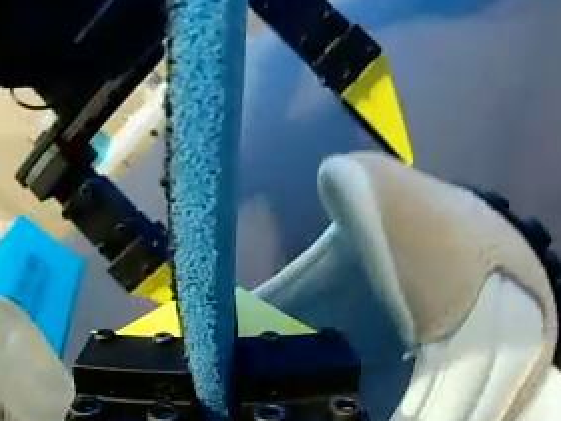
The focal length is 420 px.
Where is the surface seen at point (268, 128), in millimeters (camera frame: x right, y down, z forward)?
(-14, -96, 493)

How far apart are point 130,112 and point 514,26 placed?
213.4cm

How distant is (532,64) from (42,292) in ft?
2.03

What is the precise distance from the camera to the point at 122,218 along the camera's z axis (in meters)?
0.15

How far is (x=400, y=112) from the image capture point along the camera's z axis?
0.437ft

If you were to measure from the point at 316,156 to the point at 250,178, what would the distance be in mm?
94

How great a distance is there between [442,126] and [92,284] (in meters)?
0.51

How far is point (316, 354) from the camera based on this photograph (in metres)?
0.08

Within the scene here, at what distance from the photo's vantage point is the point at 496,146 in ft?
0.73

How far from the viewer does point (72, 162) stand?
0.484 ft

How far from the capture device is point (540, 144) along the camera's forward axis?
19.9 centimetres

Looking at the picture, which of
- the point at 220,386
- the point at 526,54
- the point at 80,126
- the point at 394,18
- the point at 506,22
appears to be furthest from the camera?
the point at 394,18

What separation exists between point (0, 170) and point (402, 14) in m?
2.65

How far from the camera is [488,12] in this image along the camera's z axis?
30.0cm

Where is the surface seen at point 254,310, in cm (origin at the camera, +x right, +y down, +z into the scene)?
(-0.6, 2.6, 10.7)

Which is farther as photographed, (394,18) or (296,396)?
(394,18)

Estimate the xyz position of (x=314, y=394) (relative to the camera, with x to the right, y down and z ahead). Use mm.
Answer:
(8, 37, 78)

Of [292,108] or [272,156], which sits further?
[292,108]

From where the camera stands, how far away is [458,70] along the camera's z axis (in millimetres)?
292

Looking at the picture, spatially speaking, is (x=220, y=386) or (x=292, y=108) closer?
(x=220, y=386)

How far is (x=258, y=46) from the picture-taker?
0.82 m

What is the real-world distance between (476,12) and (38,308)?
0.61 metres

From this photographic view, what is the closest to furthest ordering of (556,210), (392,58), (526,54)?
(556,210)
(526,54)
(392,58)
